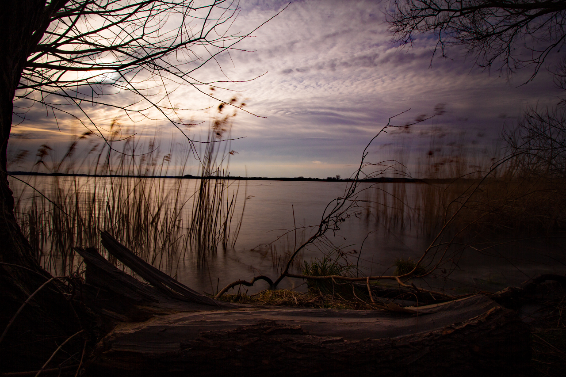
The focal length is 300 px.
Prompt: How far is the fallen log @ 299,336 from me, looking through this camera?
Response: 5.1 ft

